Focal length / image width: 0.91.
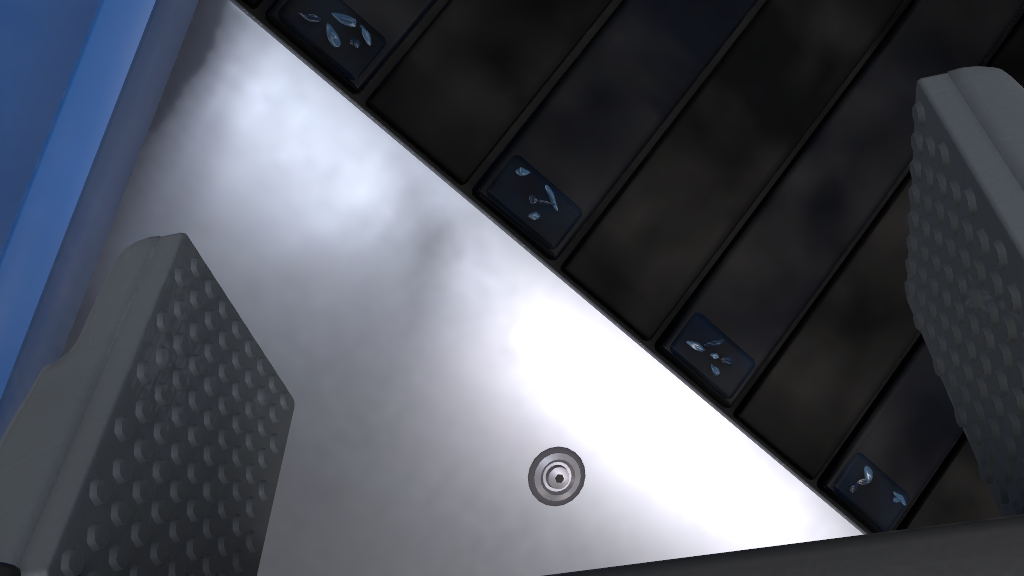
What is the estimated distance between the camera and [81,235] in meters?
0.241

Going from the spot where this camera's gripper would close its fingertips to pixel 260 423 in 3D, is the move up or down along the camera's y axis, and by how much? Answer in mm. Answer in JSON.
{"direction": "down", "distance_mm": 23}

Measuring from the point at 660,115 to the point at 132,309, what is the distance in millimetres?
271

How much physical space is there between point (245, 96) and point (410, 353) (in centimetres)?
9.8

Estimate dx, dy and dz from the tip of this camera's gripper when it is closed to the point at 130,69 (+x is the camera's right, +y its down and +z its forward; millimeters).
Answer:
(-86, -42, 63)

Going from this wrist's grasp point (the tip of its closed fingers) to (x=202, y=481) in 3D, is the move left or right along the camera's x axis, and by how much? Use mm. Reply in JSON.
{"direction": "left", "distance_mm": 46}

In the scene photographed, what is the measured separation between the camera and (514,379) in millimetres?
321

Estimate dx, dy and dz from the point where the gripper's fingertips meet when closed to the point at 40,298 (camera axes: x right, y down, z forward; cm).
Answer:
(-10.3, 0.5, 6.0)

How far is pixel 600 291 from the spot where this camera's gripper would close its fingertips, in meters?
0.226

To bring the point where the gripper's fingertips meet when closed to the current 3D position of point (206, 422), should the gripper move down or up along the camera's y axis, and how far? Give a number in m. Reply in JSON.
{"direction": "down", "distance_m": 0.021}

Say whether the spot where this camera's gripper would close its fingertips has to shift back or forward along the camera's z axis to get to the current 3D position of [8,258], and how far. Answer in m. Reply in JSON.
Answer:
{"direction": "forward", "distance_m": 0.058}

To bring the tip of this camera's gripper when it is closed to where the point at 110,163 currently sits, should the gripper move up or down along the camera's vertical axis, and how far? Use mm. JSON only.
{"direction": "up", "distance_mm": 29}

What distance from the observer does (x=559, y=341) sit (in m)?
0.325

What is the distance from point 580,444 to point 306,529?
0.320 ft

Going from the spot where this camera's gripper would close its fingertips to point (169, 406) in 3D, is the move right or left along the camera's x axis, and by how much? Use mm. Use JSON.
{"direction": "left", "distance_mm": 49}

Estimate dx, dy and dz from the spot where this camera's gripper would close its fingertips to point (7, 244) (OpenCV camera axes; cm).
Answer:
(-10.9, -0.6, 5.8)

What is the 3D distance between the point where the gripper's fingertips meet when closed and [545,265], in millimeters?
191

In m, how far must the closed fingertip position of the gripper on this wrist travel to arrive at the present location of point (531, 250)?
0.190

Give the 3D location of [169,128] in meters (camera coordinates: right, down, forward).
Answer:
(-0.106, -0.050, 0.289)

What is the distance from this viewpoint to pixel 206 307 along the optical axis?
5.07 inches
